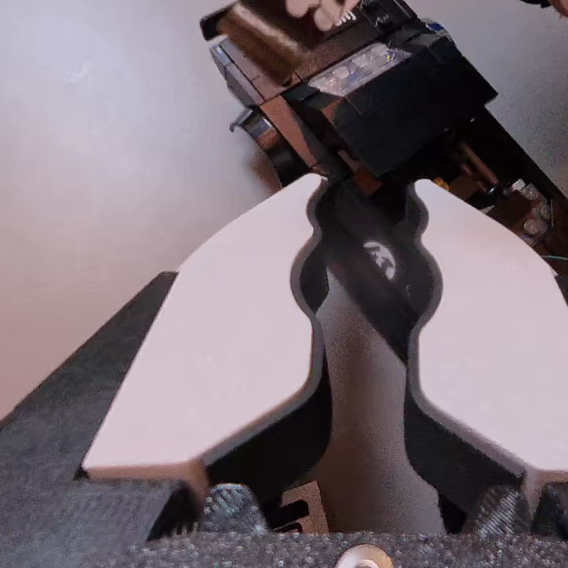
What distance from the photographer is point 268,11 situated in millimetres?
64

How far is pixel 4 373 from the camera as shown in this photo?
0.157 meters

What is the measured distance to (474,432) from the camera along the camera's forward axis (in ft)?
0.217

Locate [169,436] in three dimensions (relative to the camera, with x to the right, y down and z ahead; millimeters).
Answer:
(-13, 18, 72)

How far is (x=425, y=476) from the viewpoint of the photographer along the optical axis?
3.04 inches

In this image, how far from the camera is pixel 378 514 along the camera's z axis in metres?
0.152

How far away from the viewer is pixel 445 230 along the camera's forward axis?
0.101 meters

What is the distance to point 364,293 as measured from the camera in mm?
146

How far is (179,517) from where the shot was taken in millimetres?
68

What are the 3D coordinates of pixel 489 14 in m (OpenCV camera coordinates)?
(0.087, -0.113, 0.192)

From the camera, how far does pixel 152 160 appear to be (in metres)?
0.172
